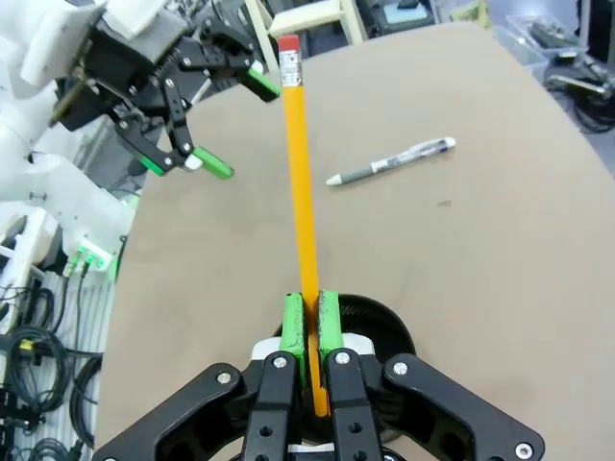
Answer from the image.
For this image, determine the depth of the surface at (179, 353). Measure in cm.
31.7 centimeters
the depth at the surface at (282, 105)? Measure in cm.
48.6 centimeters
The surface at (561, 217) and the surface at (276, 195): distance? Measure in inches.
11.6 inches
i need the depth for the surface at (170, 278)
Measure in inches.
14.8 inches
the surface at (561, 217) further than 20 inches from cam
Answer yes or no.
no
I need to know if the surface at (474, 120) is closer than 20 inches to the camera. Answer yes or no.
yes
